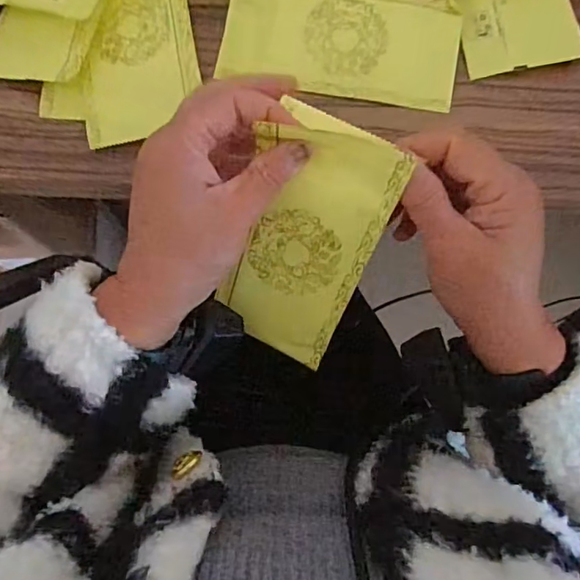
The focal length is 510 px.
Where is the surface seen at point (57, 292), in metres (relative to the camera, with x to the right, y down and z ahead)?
(-0.122, 0.001, 0.266)

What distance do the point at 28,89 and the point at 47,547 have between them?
314 millimetres

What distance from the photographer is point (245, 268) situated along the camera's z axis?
331 millimetres

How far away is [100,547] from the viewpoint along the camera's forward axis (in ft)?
0.81

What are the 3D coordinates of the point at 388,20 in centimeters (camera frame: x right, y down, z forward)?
(7.1, -19.4, 37.7)

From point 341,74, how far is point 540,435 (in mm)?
273

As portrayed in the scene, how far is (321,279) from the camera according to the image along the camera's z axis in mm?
318

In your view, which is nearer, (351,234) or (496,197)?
(496,197)

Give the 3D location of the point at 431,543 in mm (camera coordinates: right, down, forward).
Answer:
(61, 110, 220)

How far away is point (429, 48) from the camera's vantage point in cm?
37.9

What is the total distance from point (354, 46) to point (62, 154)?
22.2 centimetres

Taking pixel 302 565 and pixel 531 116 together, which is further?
pixel 531 116

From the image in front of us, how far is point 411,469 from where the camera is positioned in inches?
11.29

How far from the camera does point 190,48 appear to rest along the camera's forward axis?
14.47 inches

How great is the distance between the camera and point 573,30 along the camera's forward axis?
0.38 metres

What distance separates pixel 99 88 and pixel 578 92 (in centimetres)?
34.9

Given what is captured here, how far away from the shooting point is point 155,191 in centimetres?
25.5

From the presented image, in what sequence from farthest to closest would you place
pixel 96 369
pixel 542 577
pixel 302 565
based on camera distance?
pixel 96 369 > pixel 302 565 > pixel 542 577

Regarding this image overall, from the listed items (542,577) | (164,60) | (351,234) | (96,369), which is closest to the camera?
(542,577)

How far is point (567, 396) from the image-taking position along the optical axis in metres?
0.27

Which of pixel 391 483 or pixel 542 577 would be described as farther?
pixel 391 483

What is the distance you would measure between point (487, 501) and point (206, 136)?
228mm

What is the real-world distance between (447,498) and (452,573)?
0.05 m
